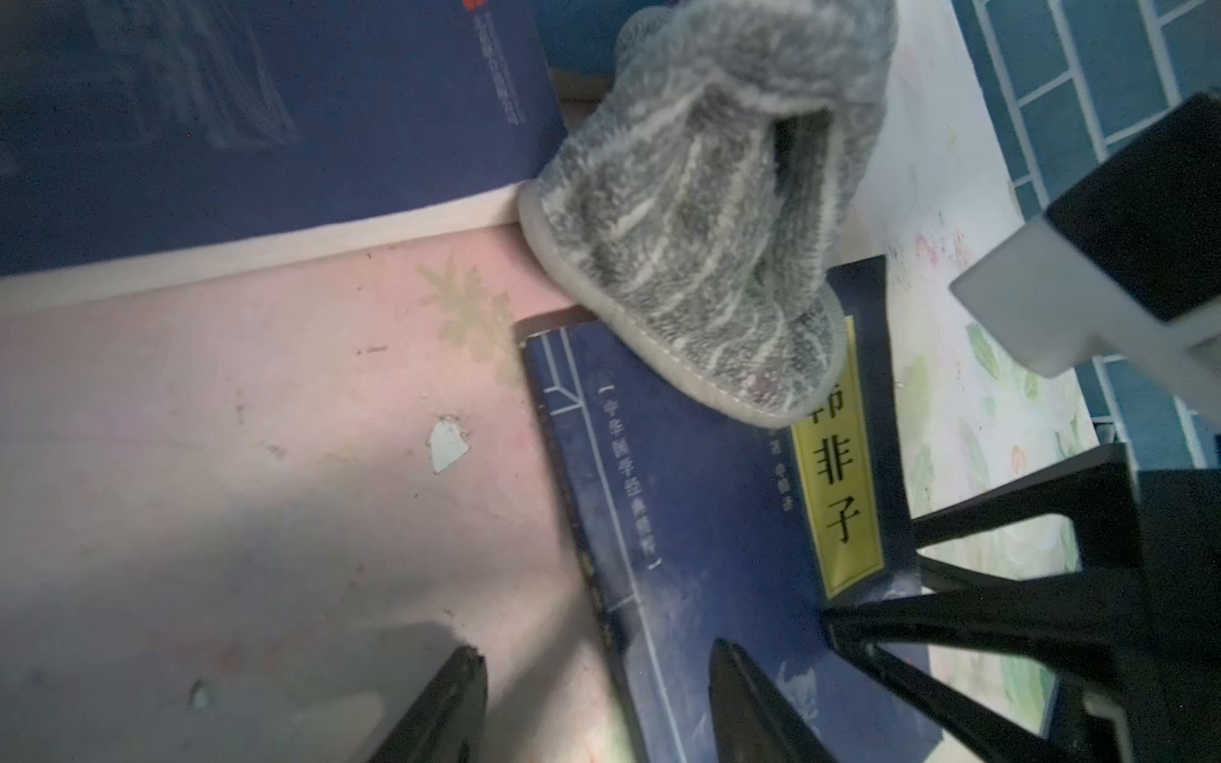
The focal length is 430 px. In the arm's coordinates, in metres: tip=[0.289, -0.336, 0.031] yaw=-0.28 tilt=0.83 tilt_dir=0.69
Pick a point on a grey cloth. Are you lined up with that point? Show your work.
Grey cloth: pixel (701, 230)
Spot straight below the gripper: (567, 632)
Gap right in the image ≈ 0.013 m
Gap up in the image ≈ 0.086 m
Image right, in the arm's axes = (cos(yaw), sin(yaw)) = (cos(-0.28), sin(-0.28)) = (0.961, -0.276)
Image up, in the arm's axes = (-sin(yaw), cos(yaw)) = (0.276, 0.961)
Move = gap right · image right + gap up · image up = 0.013 · (0.961, -0.276) + 0.086 · (0.276, 0.961) = (0.036, 0.079) m
Target = tip + move = (0.289, -0.336) + (0.036, 0.079) = (0.325, -0.257) m
Length of the move = √(0.036² + 0.079²) = 0.087 m
Lined up (within 0.02 m)? 0.087 ≥ 0.02, so no
